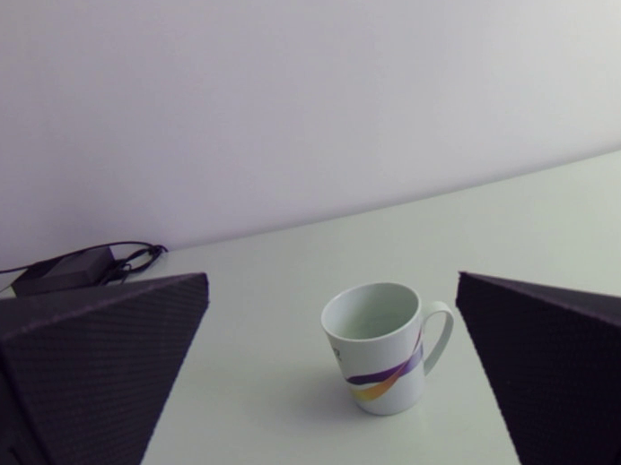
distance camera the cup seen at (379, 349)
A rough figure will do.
Approximately 0.29 m.

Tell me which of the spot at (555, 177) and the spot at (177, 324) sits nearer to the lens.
The spot at (177, 324).

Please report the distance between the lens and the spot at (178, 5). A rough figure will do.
Approximately 0.65 m.

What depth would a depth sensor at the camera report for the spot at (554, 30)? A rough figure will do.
Approximately 0.61 m.

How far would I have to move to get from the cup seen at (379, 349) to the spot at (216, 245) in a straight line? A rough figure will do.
Approximately 0.58 m.

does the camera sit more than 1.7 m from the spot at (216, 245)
No.

